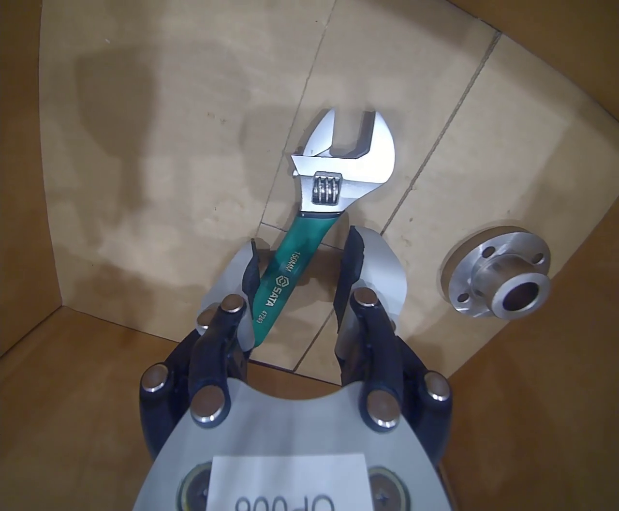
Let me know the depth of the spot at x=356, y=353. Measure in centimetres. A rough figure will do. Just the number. 7
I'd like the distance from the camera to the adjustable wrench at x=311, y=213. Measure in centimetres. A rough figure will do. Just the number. 11
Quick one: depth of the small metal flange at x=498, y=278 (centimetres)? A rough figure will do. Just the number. 11
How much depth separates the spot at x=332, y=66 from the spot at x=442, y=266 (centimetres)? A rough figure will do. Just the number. 4
